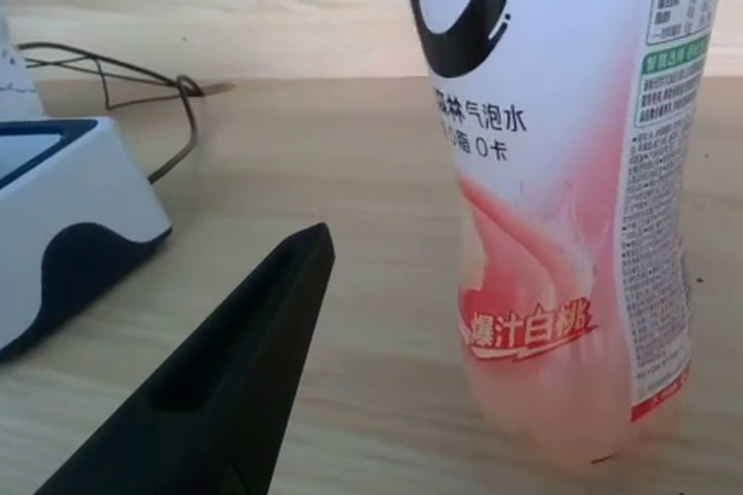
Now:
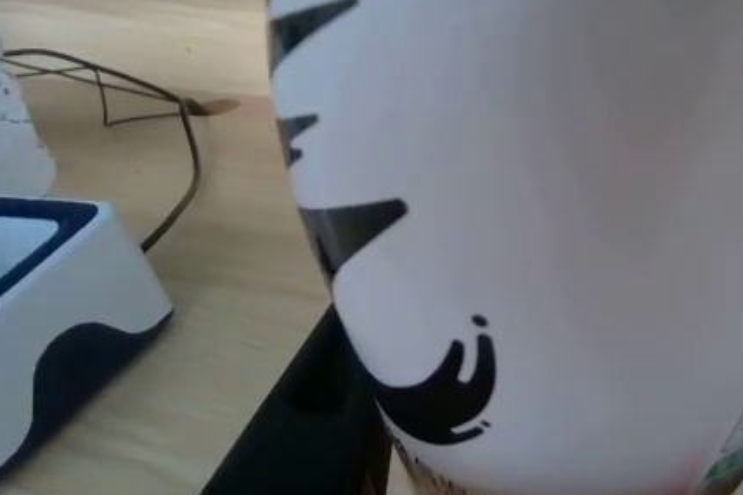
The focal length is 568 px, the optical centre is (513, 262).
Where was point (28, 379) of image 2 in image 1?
[33, 269]
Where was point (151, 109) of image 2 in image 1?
[151, 93]
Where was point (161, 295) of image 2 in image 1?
[160, 211]
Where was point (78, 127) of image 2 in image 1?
[81, 110]
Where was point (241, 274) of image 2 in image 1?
[236, 204]
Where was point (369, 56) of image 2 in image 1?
out of view
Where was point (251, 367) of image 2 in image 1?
[245, 268]
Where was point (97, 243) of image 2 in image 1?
[95, 150]
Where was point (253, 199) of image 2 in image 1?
[248, 152]
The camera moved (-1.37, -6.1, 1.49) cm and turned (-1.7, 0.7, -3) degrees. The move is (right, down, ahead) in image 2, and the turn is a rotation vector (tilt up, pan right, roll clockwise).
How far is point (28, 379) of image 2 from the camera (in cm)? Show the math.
Same point in image 1: (33, 269)
Lens distortion: small
Without the rotation = (33, 269) rotated by (1.7, -0.7, 3) degrees = (21, 227)
Parallax in y = 227 − 379 = -152 px
Pixels from centre = 227 − 262 = -35 px
Depth = (focal length × move down − pixels from centre × move ahead) / parallax = (568 × (-6.1) − (-35) × 1.49) / (-152) = (-3464.8 − (-52.15)) / (-152) = -3412.65 / (-152) = 22.5 cm
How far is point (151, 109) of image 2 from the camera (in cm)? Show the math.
Same point in image 1: (151, 93)
Lens distortion: small
Without the rotation = (151, 93) rotated by (1.7, -0.7, 3) degrees = (147, 54)
Parallax in y = 54 − 109 = -55 px
Pixels from centre = 54 − 262 = -208 px
Depth = (focal length × move down − pixels from centre × move ahead) / parallax = (568 × (-6.1) − (-208) × 1.49) / (-55) = (-3464.8 − (-309.92)) / (-55) = -3154.88 / (-55) = 57.4 cm
